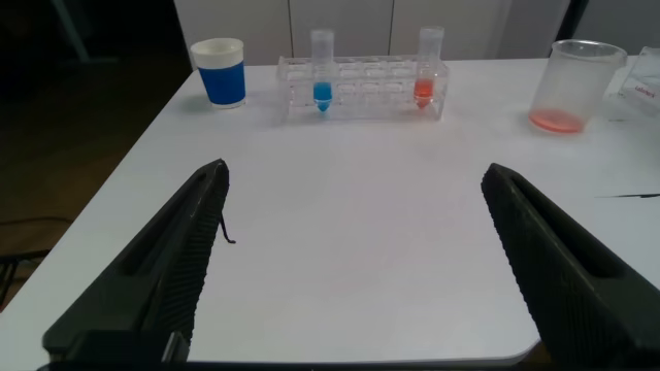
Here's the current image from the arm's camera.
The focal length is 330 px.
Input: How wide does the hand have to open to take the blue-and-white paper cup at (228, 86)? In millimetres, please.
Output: 64 mm
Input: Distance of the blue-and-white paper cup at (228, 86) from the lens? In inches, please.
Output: 20.1 in
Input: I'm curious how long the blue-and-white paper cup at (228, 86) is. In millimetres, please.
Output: 108 mm
